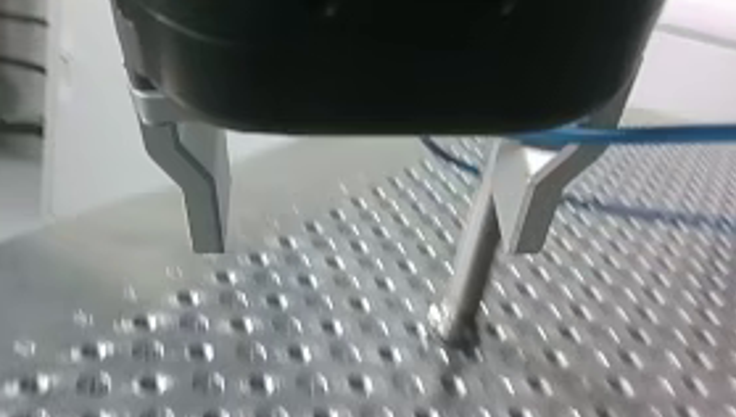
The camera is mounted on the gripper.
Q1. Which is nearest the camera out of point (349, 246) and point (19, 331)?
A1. point (19, 331)

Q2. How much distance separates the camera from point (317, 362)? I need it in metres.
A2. 0.225

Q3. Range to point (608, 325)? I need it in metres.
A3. 0.289

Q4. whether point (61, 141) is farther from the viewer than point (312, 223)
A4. Yes

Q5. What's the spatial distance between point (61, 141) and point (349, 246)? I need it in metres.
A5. 1.458

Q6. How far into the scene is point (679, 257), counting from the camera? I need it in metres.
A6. 0.369

